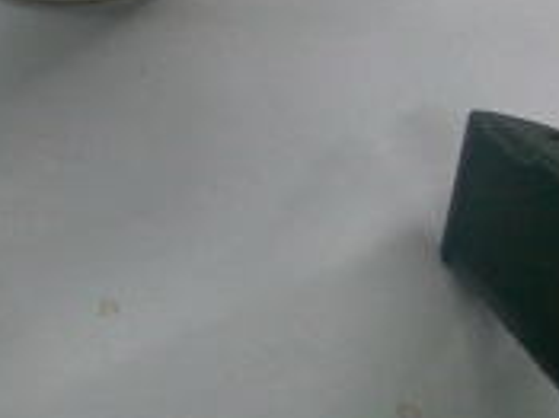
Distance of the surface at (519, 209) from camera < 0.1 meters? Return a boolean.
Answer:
true
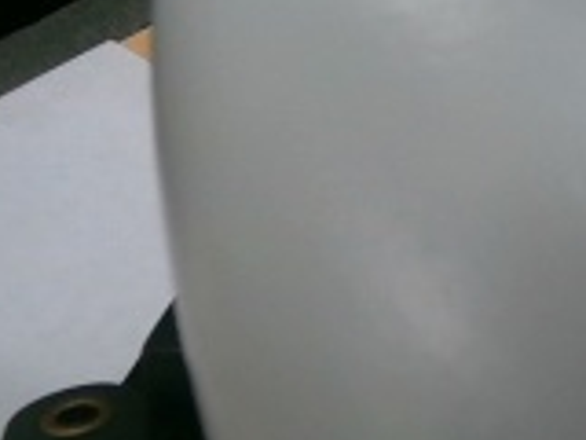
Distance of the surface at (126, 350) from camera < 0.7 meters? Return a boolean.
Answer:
true
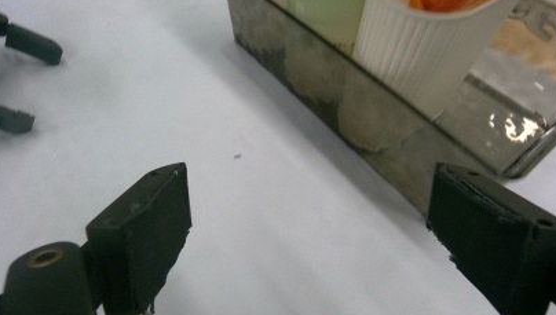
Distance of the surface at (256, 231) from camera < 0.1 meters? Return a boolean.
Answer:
false
